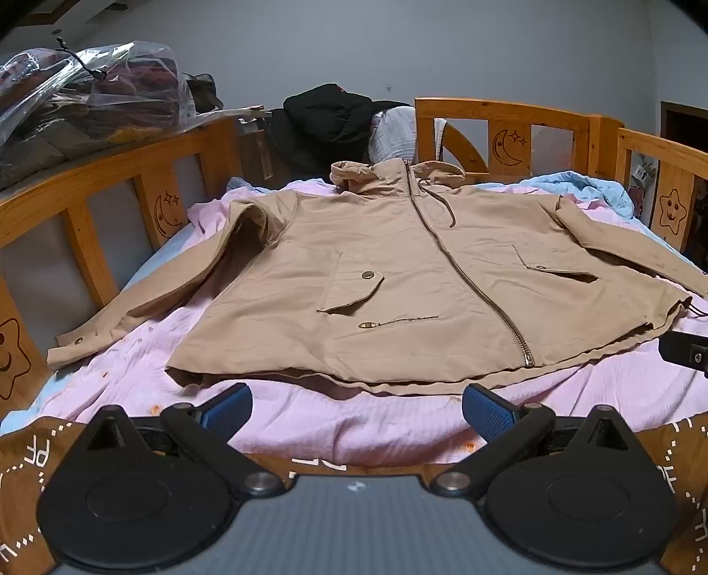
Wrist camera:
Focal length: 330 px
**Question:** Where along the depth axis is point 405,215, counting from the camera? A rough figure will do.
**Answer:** Point 405,215 sits about 57 cm away.

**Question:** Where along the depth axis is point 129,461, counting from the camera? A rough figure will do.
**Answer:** Point 129,461 sits about 5 cm away.

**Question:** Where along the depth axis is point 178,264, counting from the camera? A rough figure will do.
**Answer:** Point 178,264 sits about 38 cm away.

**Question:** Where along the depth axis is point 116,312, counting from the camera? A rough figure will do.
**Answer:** Point 116,312 sits about 34 cm away.

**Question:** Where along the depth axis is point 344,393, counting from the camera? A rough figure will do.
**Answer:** Point 344,393 sits about 23 cm away.

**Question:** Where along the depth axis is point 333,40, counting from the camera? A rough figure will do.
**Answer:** Point 333,40 sits about 178 cm away.

